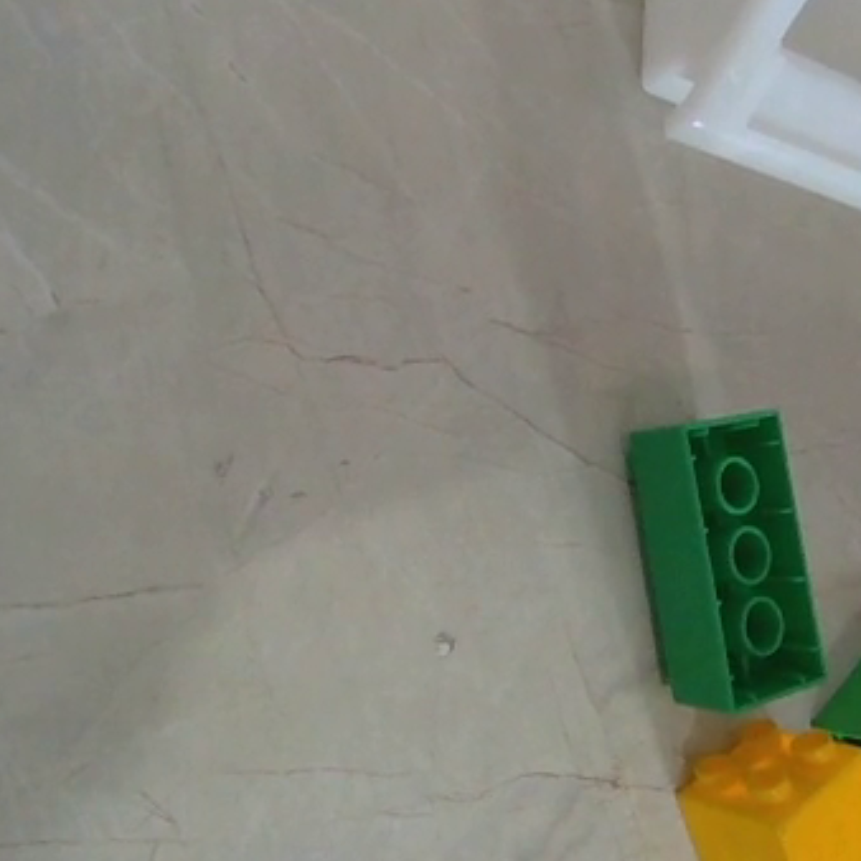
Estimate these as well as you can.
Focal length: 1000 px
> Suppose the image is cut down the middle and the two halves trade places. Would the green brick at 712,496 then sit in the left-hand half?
yes
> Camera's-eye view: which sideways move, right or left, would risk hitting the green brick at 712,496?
right
